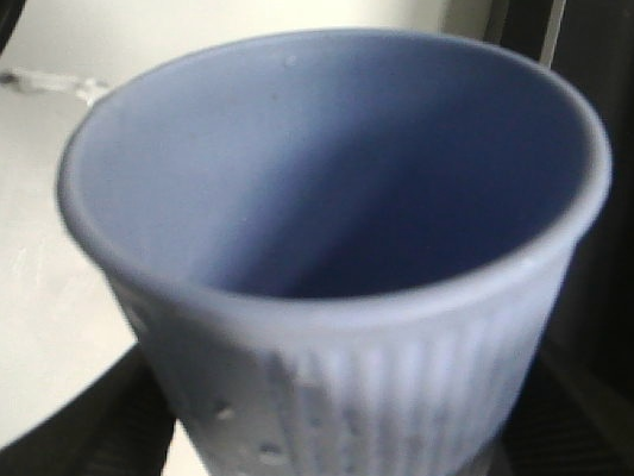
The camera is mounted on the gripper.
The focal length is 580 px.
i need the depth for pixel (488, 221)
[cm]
11.9 cm
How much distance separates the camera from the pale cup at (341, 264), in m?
0.153 m
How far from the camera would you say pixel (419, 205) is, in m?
0.134 m
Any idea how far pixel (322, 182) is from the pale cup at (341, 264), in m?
0.025 m
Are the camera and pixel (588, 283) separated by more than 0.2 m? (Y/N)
Y
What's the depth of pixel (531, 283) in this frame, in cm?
6.9 cm
